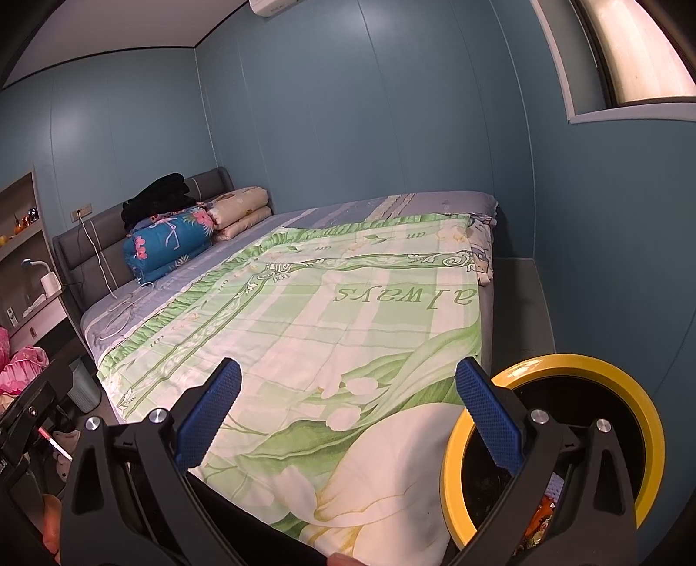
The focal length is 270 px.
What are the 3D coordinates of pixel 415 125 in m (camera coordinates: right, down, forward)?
(0.418, -1.007, 1.466)

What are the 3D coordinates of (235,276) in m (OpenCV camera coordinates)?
(-0.464, -0.026, 1.022)

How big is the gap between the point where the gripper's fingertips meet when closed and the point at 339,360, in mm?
357

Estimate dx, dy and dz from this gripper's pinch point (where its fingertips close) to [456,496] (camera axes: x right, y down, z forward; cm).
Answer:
(9.1, 14.9, 3.3)

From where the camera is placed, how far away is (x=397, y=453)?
28.1 cm

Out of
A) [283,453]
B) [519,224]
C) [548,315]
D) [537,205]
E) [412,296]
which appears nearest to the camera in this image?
[283,453]

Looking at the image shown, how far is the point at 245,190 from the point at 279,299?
5.539 feet

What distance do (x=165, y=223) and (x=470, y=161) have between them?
6.446 ft

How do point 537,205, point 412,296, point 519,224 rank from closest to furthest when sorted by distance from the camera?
point 412,296 → point 537,205 → point 519,224

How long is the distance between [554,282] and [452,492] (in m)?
1.187

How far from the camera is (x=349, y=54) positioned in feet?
4.426

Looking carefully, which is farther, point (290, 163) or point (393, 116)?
point (290, 163)

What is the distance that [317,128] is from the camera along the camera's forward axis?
1763 mm

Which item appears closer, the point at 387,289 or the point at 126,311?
the point at 387,289

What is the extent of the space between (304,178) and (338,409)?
6.534 feet

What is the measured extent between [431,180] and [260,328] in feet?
4.800

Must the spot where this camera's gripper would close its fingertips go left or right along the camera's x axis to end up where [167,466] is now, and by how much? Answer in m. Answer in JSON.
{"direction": "left", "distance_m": 0.050}

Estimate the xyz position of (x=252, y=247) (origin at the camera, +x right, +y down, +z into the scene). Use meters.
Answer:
(-0.514, -0.183, 1.341)

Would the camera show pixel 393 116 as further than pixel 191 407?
Yes

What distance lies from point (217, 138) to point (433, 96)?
6.973ft

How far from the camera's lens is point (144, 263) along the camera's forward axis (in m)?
1.271

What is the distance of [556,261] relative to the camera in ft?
3.097

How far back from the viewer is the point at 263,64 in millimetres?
1610

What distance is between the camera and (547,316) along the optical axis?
40.05 inches

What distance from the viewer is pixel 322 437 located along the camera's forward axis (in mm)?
324

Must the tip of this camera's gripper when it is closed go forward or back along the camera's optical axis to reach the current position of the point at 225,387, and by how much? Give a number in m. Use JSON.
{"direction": "back", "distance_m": 0.033}

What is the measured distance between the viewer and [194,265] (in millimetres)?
1457
